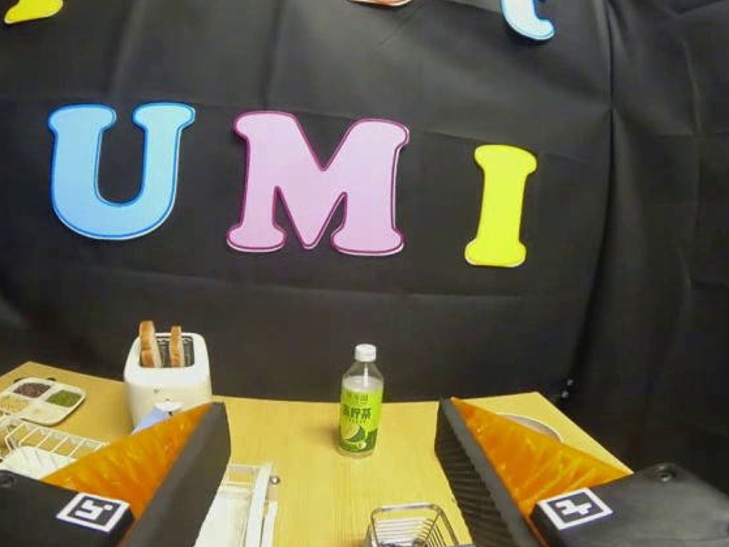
the green-labelled bottle located at (359, 402) / the white plate located at (30, 462) distance (inches) = 20
range the spot at pixel (415, 300) to the white toaster located at (167, 377) (inches) = 21
the spot at pixel (30, 135) range from camera (inches) = 25
line length the spot at pixel (30, 135) to the spot at pixel (300, 191) (inches) = 24
the spot at pixel (548, 355) camera distance (inches) = 40
camera depth of the white toaster located at (167, 377) (inches) = 20
the spot at pixel (128, 120) distance from the spot at pixel (98, 51) (inches) = 8
range to the white plate located at (30, 462) (inches) = 16
